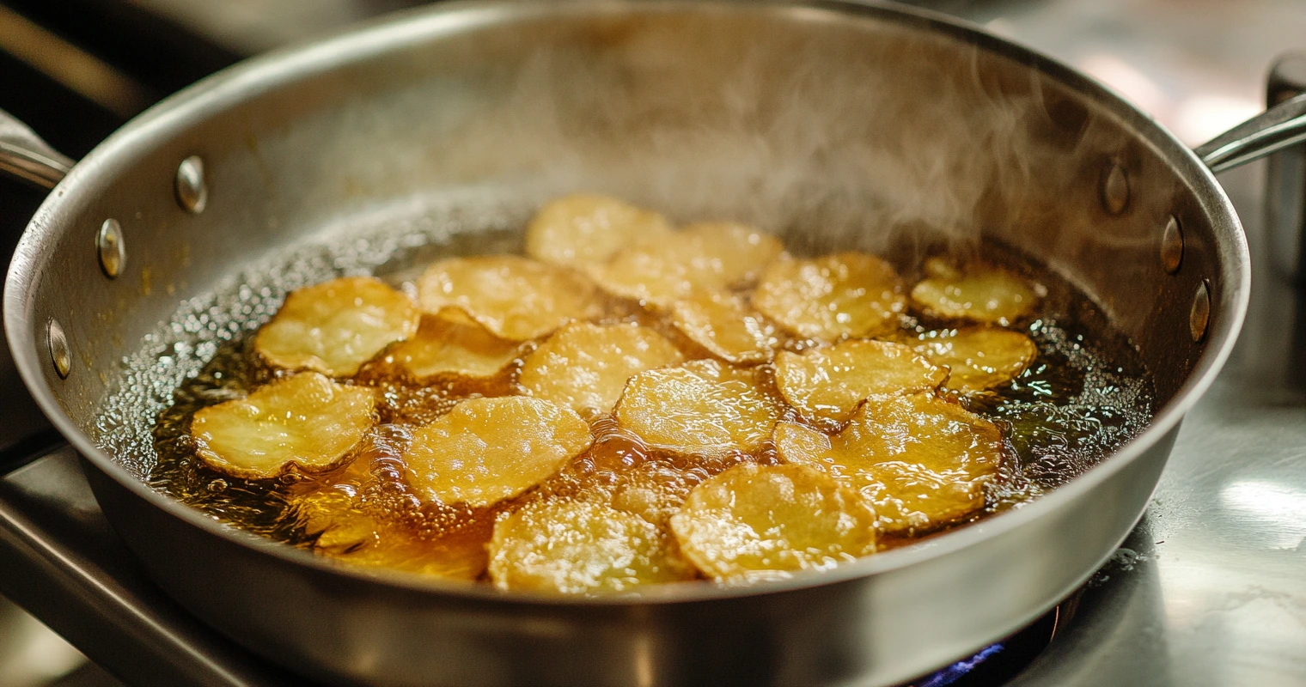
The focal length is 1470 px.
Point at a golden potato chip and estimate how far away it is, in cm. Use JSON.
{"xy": [906, 459], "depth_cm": 38.0}
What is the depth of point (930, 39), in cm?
48.5
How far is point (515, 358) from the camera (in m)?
0.440
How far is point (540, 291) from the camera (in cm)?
47.0
